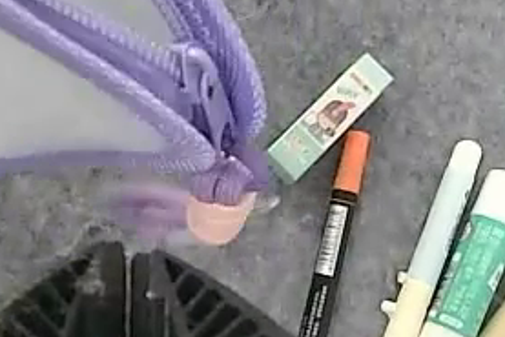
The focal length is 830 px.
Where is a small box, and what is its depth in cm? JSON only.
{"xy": [332, 115], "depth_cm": 33.9}
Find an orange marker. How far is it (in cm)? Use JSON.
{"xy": [332, 241], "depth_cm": 32.9}
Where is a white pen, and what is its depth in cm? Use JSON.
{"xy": [425, 275], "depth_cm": 32.7}
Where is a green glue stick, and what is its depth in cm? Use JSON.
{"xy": [476, 265], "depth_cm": 32.4}
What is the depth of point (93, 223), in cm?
32.7
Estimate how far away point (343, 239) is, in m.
0.330
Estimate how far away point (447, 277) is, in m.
0.329
